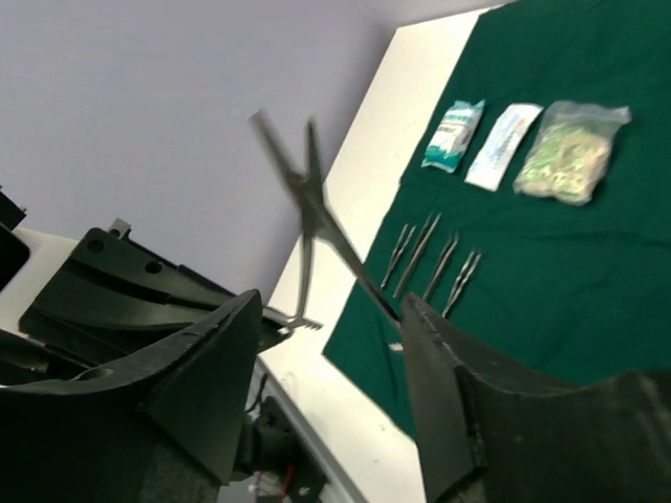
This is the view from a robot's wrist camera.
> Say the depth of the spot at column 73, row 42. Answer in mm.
597 millimetres
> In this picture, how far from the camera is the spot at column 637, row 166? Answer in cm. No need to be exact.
39 centimetres
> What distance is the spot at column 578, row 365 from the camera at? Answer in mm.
377 millimetres
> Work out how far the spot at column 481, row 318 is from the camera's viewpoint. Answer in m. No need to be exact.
0.47 metres
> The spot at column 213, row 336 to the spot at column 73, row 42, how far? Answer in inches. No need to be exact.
27 inches
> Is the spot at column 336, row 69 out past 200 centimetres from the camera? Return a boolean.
false
